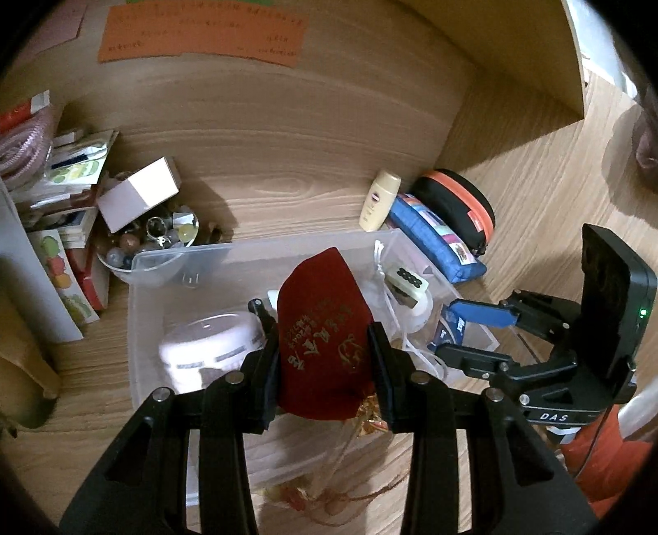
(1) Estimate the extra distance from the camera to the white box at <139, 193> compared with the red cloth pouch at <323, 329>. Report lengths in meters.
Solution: 0.055
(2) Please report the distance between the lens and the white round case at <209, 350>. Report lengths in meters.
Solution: 0.099
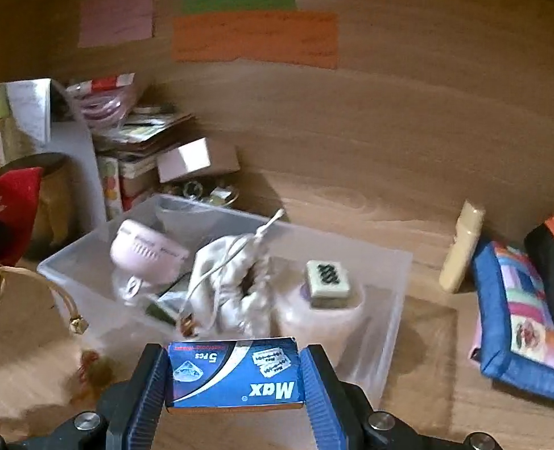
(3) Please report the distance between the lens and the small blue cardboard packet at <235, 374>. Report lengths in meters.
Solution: 0.109
